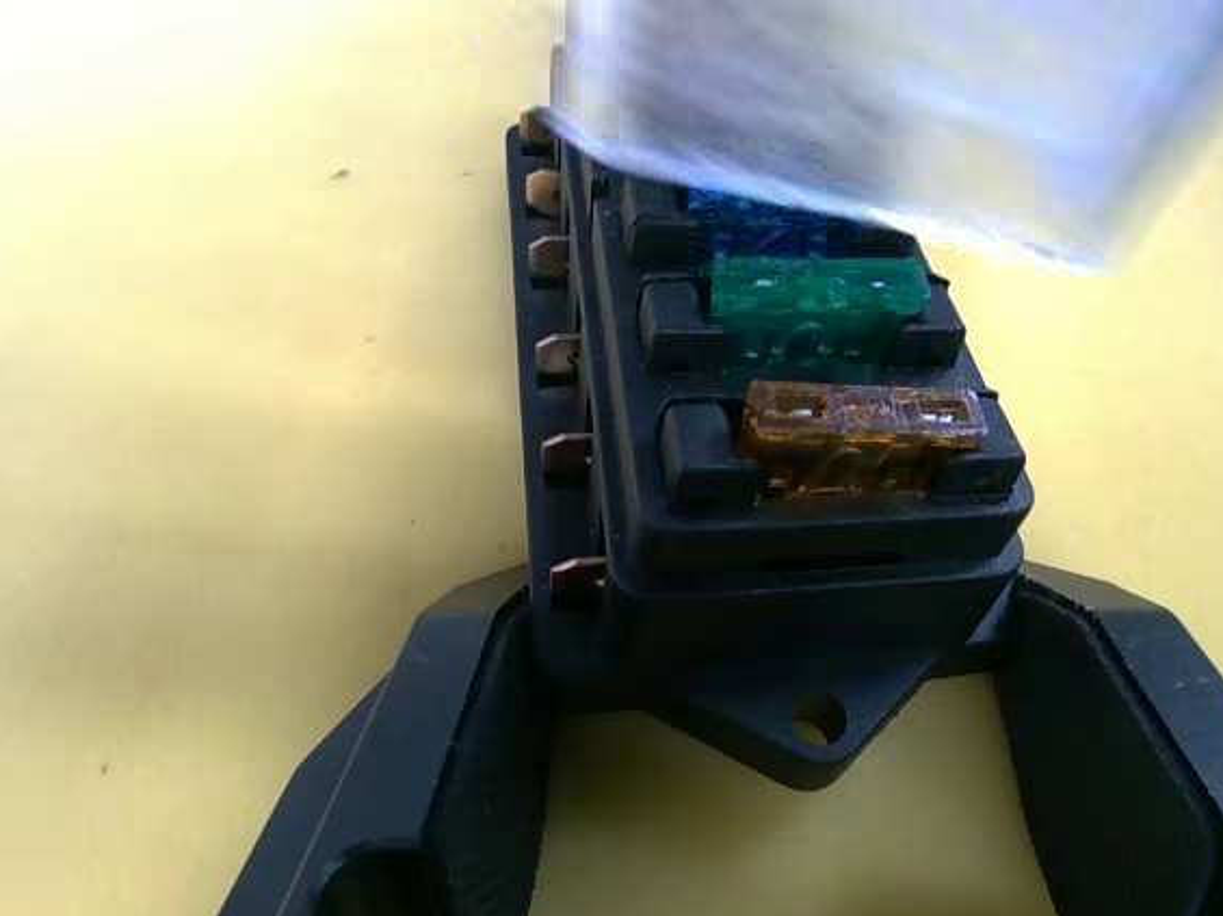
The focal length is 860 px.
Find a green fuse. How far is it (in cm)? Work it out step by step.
Pixel: (806, 312)
Opposite edges: (713, 311), (921, 311)
Apparent span = 921 - 713 = 208 px
Real span ≈ 2.0 cm
Depth = focal length · real span / apparent span = 860 · 2.0 / 208 = 8.3 cm
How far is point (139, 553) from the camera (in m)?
0.10
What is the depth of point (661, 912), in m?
0.09
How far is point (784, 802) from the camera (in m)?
0.09
